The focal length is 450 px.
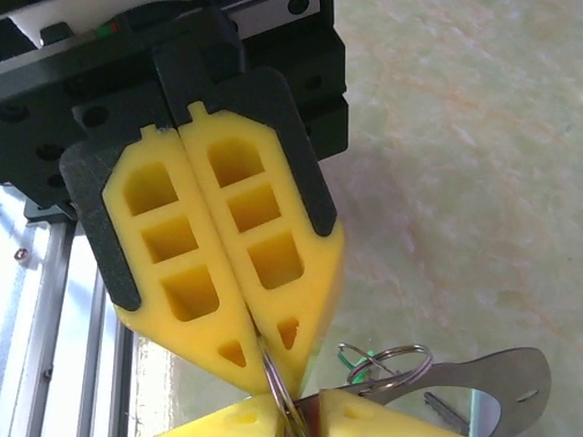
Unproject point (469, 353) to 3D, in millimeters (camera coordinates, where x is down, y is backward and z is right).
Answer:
(82, -267, 108)

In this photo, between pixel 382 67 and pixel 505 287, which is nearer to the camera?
pixel 505 287

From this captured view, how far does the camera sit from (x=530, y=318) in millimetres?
278

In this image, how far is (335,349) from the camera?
0.899 feet

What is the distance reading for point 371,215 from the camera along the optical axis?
13.21 inches

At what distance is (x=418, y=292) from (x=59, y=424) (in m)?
0.235

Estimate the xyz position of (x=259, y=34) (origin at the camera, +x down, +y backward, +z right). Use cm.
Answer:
(-5.1, -12.7, -0.9)

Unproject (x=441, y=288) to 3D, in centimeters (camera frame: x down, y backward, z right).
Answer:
(4.7, -29.5, 9.9)

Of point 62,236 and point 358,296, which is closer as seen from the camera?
point 358,296

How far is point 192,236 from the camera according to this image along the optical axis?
0.099 m

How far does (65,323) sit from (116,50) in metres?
0.248

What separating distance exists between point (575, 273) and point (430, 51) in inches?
10.46

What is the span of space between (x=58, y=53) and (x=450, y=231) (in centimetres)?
27.8

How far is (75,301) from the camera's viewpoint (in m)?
0.307

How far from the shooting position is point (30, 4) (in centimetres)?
8.8

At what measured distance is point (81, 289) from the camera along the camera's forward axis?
312 mm

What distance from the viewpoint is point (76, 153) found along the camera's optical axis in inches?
3.88

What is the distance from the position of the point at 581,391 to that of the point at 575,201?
0.146 m

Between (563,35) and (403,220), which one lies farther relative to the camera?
(563,35)

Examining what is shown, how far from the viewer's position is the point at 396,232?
324mm

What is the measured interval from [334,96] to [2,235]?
1.020ft

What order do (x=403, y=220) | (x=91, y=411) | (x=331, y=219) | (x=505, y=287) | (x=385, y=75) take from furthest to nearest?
(x=385, y=75), (x=403, y=220), (x=505, y=287), (x=91, y=411), (x=331, y=219)

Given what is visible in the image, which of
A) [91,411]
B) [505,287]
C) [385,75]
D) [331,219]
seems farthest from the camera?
[385,75]
